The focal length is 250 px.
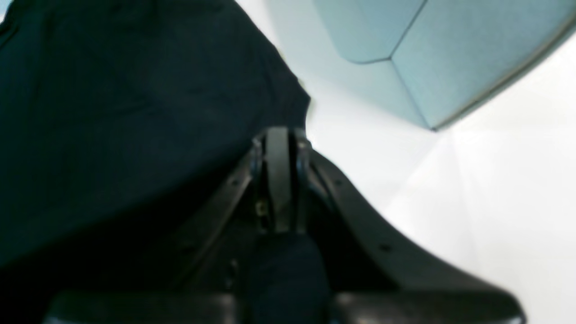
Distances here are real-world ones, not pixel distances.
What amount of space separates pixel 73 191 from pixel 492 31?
34.6 cm

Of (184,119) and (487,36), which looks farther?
(184,119)

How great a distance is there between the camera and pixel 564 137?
0.280m

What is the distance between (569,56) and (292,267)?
0.472 metres

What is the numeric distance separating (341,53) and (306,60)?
0.043 m

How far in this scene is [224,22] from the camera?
28.1cm

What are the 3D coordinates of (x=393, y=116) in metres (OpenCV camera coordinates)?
(0.112, -0.049, 0.263)

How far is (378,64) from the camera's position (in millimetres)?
286

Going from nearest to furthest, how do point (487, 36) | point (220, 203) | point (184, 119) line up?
1. point (220, 203)
2. point (487, 36)
3. point (184, 119)

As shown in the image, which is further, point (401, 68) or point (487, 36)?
point (401, 68)

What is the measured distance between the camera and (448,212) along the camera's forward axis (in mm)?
231

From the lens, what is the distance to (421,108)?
262mm

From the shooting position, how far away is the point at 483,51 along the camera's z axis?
0.607 feet

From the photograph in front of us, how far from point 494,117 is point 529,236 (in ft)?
0.431

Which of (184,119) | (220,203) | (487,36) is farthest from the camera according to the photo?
(184,119)

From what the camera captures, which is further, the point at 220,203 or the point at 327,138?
the point at 327,138

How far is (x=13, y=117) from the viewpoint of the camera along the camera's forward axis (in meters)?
0.217

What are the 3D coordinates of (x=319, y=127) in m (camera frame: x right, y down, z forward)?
(0.031, -0.035, 0.248)

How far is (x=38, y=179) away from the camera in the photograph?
0.201 meters

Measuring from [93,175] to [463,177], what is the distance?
13.48 inches

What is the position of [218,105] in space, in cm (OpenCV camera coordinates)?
(-6.9, -5.6, 24.4)

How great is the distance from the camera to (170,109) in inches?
9.31

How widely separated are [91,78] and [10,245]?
6.15 inches
